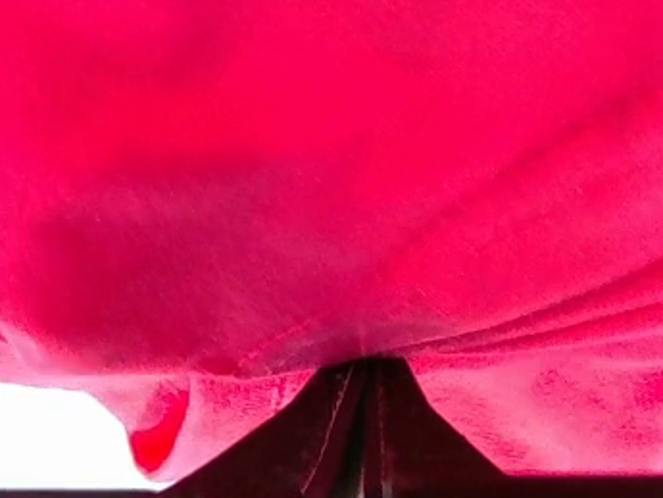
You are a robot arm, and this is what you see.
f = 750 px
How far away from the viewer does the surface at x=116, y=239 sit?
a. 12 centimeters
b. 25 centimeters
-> a
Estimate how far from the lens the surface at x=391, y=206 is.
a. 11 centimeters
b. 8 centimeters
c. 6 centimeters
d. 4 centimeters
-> a
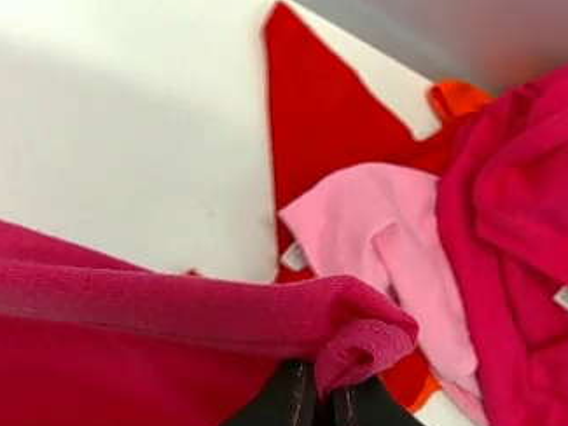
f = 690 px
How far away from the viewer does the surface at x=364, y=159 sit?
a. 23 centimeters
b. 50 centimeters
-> b
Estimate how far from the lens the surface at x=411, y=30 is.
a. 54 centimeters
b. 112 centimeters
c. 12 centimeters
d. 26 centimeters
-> a
